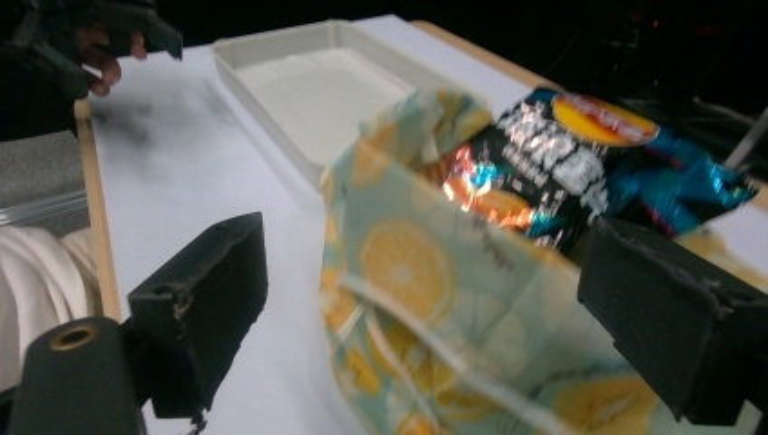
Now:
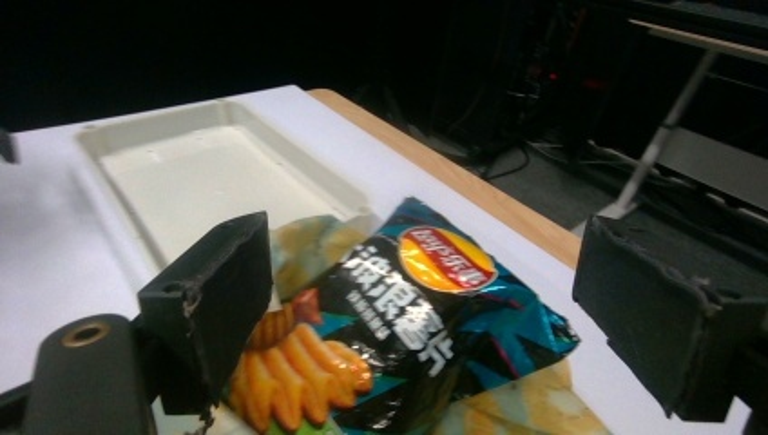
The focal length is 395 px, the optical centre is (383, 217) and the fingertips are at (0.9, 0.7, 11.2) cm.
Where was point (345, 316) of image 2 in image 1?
[501, 167]
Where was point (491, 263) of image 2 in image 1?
[651, 122]
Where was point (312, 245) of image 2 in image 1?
[449, 125]
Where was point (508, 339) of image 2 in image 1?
[664, 200]
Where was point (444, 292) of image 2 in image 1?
[605, 143]
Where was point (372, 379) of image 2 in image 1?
[532, 219]
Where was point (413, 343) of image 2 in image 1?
[574, 187]
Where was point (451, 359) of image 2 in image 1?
[606, 213]
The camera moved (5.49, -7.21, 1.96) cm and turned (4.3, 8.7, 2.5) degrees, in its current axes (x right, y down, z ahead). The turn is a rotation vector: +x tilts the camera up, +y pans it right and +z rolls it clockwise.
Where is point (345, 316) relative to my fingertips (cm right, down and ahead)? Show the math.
Same point in image 1: (501, 167)
Lens distortion: small
Corrected for the turn = (501, 167) rotated by (-4.3, -8.7, -2.5) degrees = (436, 194)
Shift in y = 194 - 316 = -122 px
Pixels from centre = 194 - 217 = -23 px
Depth = (focal length * move down - pixels from centre * move ahead) / shift = (395 * (-7.21) - (-23) * 1.96) / (-122) = (-2847.95 - (-45.08)) / (-122) = -2802.87 / (-122) = 23.0 cm
Right of the camera = (x - centre x) * depth / focal length = (345 - 383) * 23.0 / 395 = -2.2 cm
Down from the camera = (y - centre y) * depth / focal length = (316 - 217) * 23.0 / 395 = 5.8 cm
From the fingertips = (right, down, depth) - fingertips = (-2.2, 5.8, 23.0) - (0.9, 0.7, 11.2) = (-3.1, 5.1, 11.8) cm
Would closing now pinch that exact spot? no
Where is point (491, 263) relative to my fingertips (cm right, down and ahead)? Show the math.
Same point in image 1: (651, 122)
Lens distortion: small
Corrected for the turn = (651, 122) rotated by (-4.3, -8.7, -2.5) degrees = (565, 150)
Shift in y = 150 - 263 = -113 px
Pixels from centre = 150 - 217 = -67 px
Depth = (focal length * move down - pixels from centre * move ahead) / shift = (395 * (-7.21) - (-67) * 1.96) / (-113) = (-2847.95 - (-131.32)) / (-113) = -2716.63 / (-113) = 24.0 cm
Right of the camera = (x - centre x) * depth / focal length = (491 - 383) * 24.0 / 395 = 6.6 cm
Down from the camera = (y - centre y) * depth / focal length = (263 - 217) * 24.0 / 395 = 2.8 cm
From the fingertips = (right, down, depth) - fingertips = (6.6, 2.8, 24.0) - (0.9, 0.7, 11.2) = (5.7, 2.1, 12.8) cm
Would closing now pinch that exact spot? no
